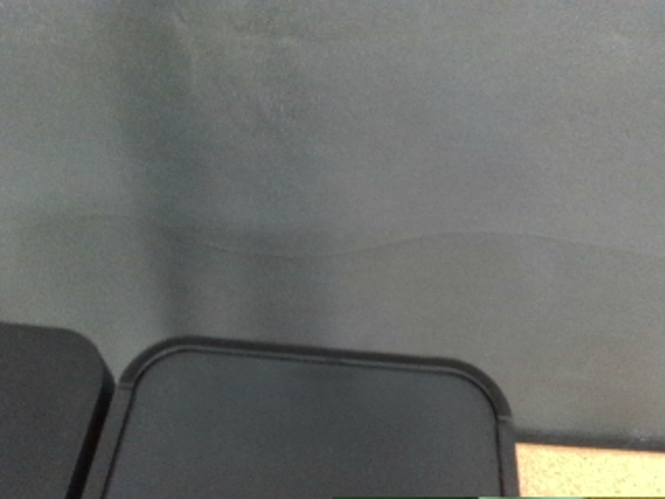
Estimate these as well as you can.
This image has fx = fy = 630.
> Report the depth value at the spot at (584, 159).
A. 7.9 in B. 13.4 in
B.
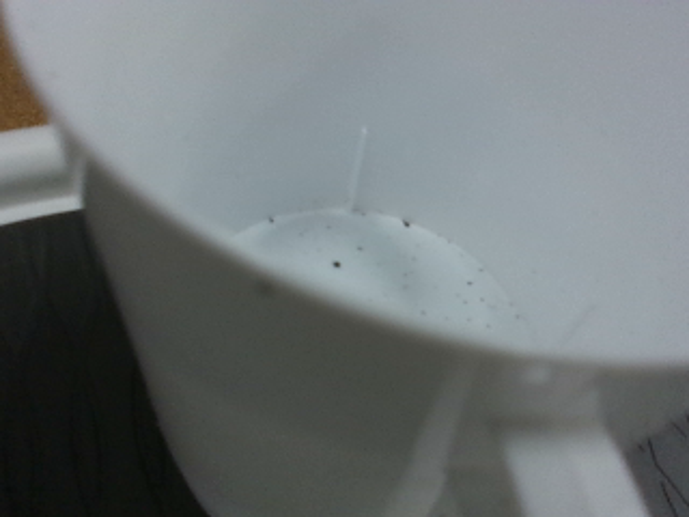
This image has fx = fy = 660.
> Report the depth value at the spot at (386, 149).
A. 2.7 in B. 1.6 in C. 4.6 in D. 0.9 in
C.
